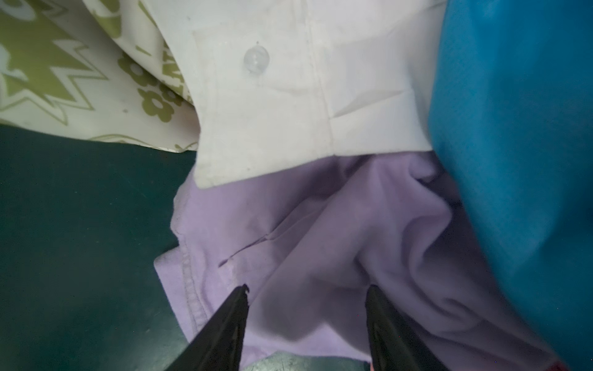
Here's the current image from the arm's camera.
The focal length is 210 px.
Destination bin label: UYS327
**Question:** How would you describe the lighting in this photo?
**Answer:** Rather dim and soft

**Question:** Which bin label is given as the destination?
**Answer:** UYS327

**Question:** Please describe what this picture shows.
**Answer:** Two dark gripper fingers are near a crumpled purple cloth on a dark green surface, with white, bright blue and green-patterned fabrics around it.

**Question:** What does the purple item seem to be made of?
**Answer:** It seems to be made of soft fabric.

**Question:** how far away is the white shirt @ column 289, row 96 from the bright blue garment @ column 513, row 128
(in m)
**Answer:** I get 0.086 m.

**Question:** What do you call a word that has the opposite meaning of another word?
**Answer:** An antonym

